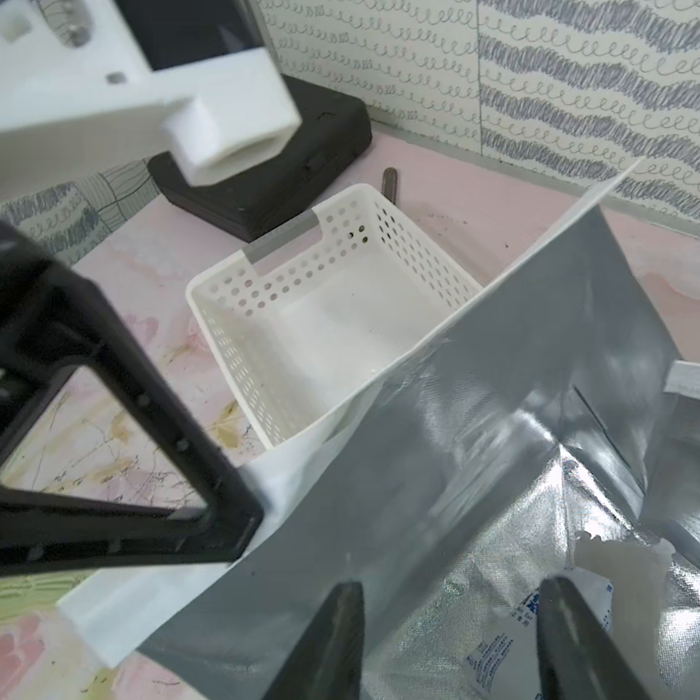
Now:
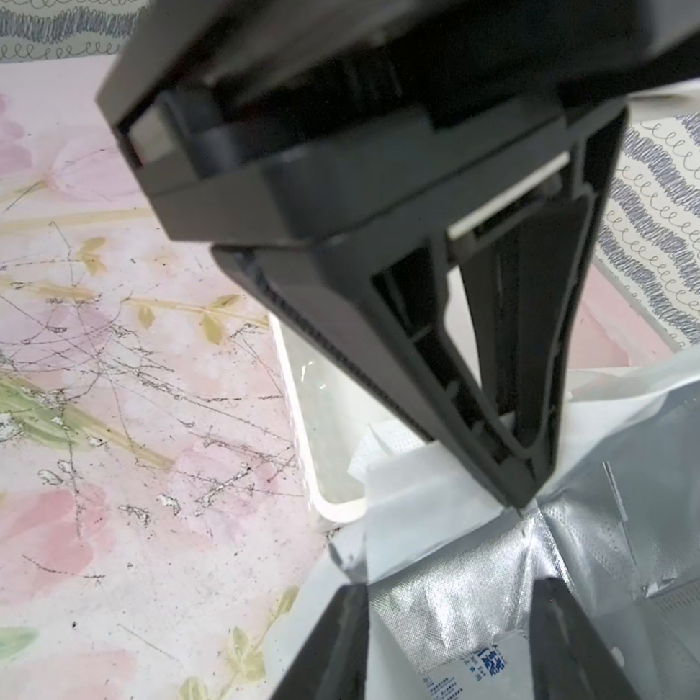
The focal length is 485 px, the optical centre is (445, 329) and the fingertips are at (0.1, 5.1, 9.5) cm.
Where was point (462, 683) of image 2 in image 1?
[512, 635]
